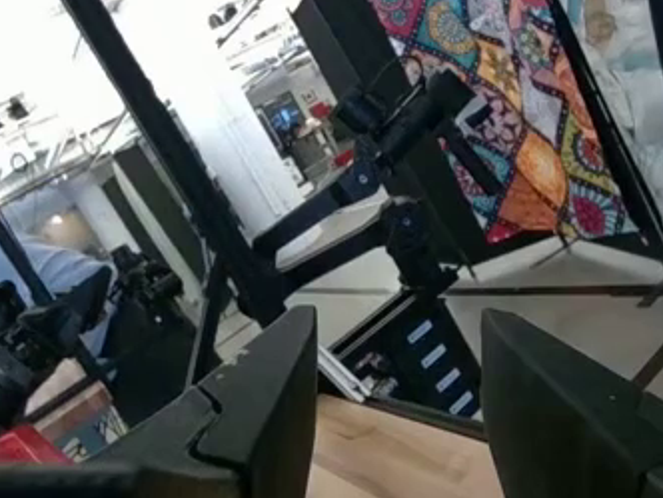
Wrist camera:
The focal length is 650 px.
Operator: Determine whether the point at (484, 261) or the point at (400, 339) is closer to the camera.
Robot: The point at (400, 339) is closest.
Operator: Is the point at (172, 71) in excess of 300 cm from the lens?
Robot: Yep.
Operator: Measure how far the point at (484, 261) and the point at (172, 71) are from each other. (in cm) Roughly is fine.
Robot: Looks like 298 cm.
Operator: I want to know how far the point at (464, 217) is from the camera. (in cm) Roughly is fine.
Robot: Roughly 333 cm from the viewpoint.
Operator: What's the distance from my viewpoint to the point at (400, 43), in cm? Roughly is fine.
Robot: It's about 307 cm away.
Operator: Where along the depth axis is the point at (432, 183), counting from the camera, in cm? Roughly is fine.
Robot: Close to 334 cm.
Operator: camera to the point at (414, 65) distance pls
(in cm) Roughly is fine.
Robot: The point at (414, 65) sits about 310 cm away.
